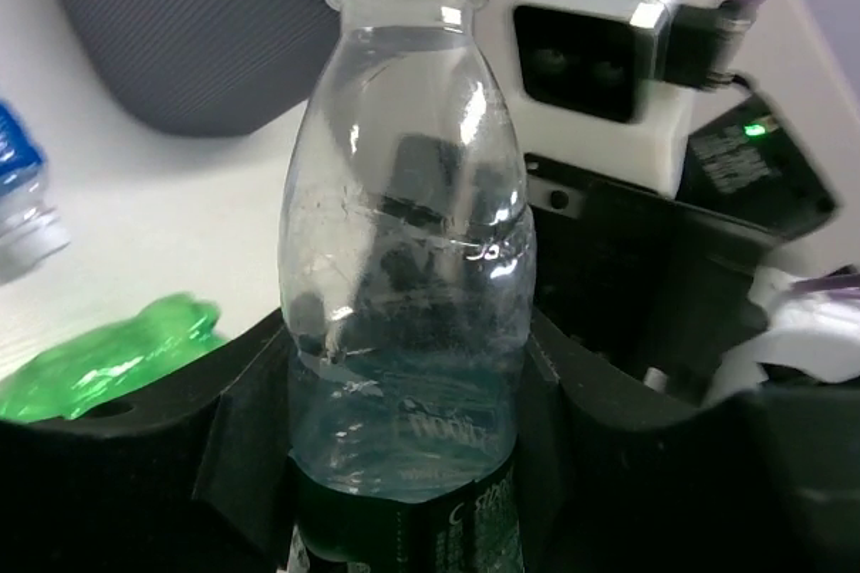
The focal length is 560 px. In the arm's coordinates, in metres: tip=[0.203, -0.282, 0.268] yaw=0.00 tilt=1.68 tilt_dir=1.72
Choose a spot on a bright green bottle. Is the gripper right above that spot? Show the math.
Bright green bottle: pixel (101, 357)
Spot straight below the gripper: left of the image
Error right in the image ≈ 0.006 m
Error up in the image ≈ 0.095 m
Image right, in the arm's axes = (cos(yaw), sin(yaw)) = (cos(0.00), sin(0.00)) = (1.000, 0.000)
Image up, in the arm's axes = (-sin(yaw), cos(yaw)) = (0.000, 1.000)
Move = error right * image right + error up * image up = 0.006 * (1.000, 0.000) + 0.095 * (0.000, 1.000) = (0.006, 0.095) m
Target = tip + move = (0.203, -0.282) + (0.006, 0.095) = (0.209, -0.187) m
Distance to move = sqrt(0.006^2 + 0.095^2) = 0.095 m
Lined up (within 0.02 m)? 0.095 >= 0.02, so no
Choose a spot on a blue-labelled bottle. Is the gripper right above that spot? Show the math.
Blue-labelled bottle: pixel (0, 168)
Spot straight below the gripper: left of the image
Error right in the image ≈ -0.095 m, ignoring height (the point only appears right of the landing spot because of the viewpoint)
Error up in the image ≈ 0.157 m
Image right, in the arm's axes = (cos(yaw), sin(yaw)) = (cos(0.00), sin(0.00)) = (1.000, 0.000)
Image up, in the arm's axes = (-sin(yaw), cos(yaw)) = (0.000, 1.000)
Move = error right * image right + error up * image up = -0.095 * (1.000, 0.000) + 0.157 * (0.000, 1.000) = (-0.095, 0.157) m
Target = tip + move = (0.203, -0.282) + (-0.095, 0.157) = (0.108, -0.125) m
Distance to move = sqrt((-0.095)^2 + 0.157^2) = 0.184 m
Lined up (within 0.02 m)? 0.184 >= 0.02, so no
